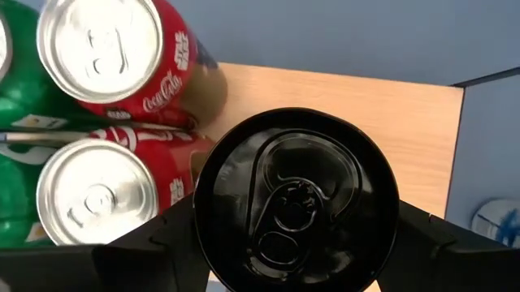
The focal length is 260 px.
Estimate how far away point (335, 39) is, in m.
0.271
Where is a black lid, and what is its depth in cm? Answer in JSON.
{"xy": [296, 199], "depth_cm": 8.0}
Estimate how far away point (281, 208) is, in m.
0.080
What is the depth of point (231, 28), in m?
0.275
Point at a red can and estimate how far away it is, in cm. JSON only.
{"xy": [122, 51], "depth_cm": 12.1}
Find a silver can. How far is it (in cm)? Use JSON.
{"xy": [96, 191], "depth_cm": 12.7}
